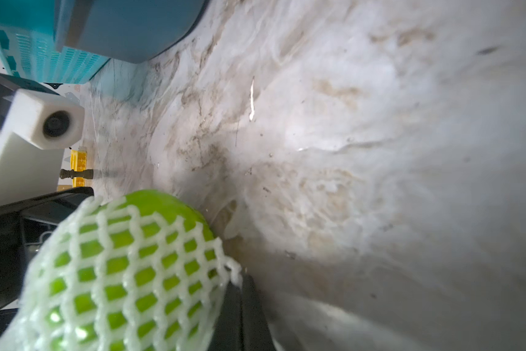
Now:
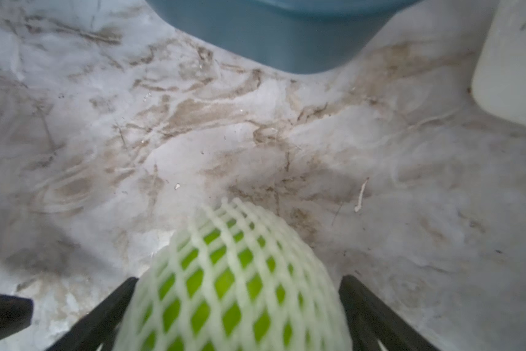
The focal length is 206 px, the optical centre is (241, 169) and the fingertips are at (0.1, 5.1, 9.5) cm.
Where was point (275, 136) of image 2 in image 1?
[191, 93]
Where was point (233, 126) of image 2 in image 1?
[172, 103]
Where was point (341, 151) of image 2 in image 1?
[229, 68]
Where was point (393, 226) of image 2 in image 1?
[288, 114]
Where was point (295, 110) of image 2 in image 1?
[197, 61]
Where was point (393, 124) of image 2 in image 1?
[263, 1]
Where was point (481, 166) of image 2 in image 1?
out of view
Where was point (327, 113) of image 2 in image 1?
[214, 44]
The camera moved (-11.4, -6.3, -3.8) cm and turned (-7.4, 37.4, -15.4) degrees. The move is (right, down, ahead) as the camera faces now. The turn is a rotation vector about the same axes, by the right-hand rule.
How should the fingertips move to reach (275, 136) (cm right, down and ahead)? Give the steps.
Same point in image 1: (191, 93)
Lens distortion: small
Without the rotation = (191, 93) rotated by (7.4, -37.4, 15.4) degrees = (24, -30)
Disparity in x = 24 - 275 = -251 px
Pixels from centre = 24 - 241 = -217 px
Depth = (focal length · move right - pixels from centre · move ahead) / disparity = (206 · (-11.4) - (-217) · (-3.8)) / (-251) = (-2348.4 - 824.6) / (-251) = -3173 / (-251) = 12.6 cm
Right of the camera = (x - centre x) · depth / focal length = (275 - 241) · 12.6 / 206 = 2.1 cm
Down from the camera = (y - centre y) · depth / focal length = (136 - 169) · 12.6 / 206 = -2.0 cm
From the fingertips = (right, down, depth) - fingertips = (2.1, -2.0, 12.6) - (0.1, 5.1, 9.5) = (2.0, -7.1, 3.1) cm
Between the fingers? no
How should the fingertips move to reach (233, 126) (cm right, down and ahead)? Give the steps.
Same point in image 1: (172, 103)
Lens distortion: small
Without the rotation = (172, 103) rotated by (7.4, -37.4, 15.4) degrees = (-28, -40)
Disparity in x = -28 - 233 = -261 px
Pixels from centre = -28 - 241 = -269 px
Depth = (focal length · move right - pixels from centre · move ahead) / disparity = (206 · (-11.4) - (-269) · (-3.8)) / (-261) = (-2348.4 - 1022.2) / (-261) = -3370.6 / (-261) = 12.9 cm
Right of the camera ≈ -0.5 cm
Down from the camera ≈ -2.5 cm
From the fingertips = (right, down, depth) - fingertips = (-0.5, -2.5, 12.9) - (0.1, 5.1, 9.5) = (-0.6, -7.6, 3.4) cm
Between the fingers? no
